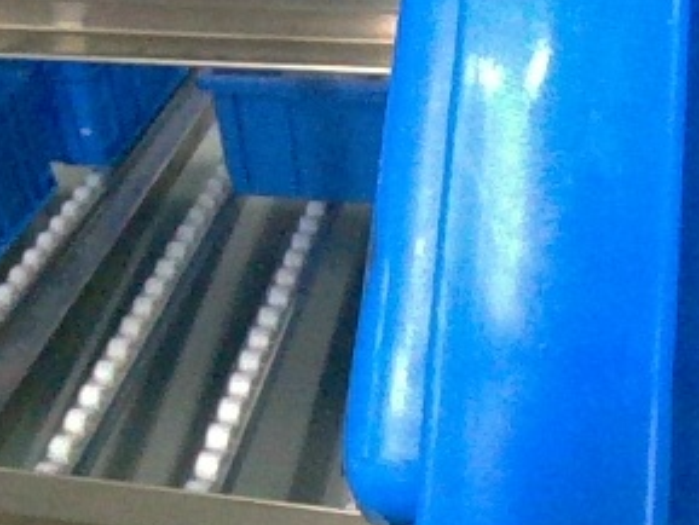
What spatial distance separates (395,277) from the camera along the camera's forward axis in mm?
69

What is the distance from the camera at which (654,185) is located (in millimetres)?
66

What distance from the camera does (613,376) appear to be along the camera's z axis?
2.49 inches

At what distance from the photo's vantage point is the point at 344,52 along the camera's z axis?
1.623ft

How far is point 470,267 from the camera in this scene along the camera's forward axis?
0.218 feet

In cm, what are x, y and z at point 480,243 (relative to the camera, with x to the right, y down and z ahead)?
(0.9, -0.1, 6.7)

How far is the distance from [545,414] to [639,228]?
1.4cm

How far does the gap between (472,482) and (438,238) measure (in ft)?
0.06

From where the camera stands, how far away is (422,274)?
2.68 inches

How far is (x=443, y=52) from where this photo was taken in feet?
0.23

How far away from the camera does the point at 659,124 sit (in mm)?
67

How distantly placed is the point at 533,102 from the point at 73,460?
0.96 meters

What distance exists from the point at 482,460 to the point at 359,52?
17.53 inches

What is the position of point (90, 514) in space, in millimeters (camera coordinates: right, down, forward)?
(-229, 224, 861)

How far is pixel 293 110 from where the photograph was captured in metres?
1.15

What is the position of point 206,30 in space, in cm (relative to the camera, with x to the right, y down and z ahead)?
(-7.2, -11.8, 51.3)
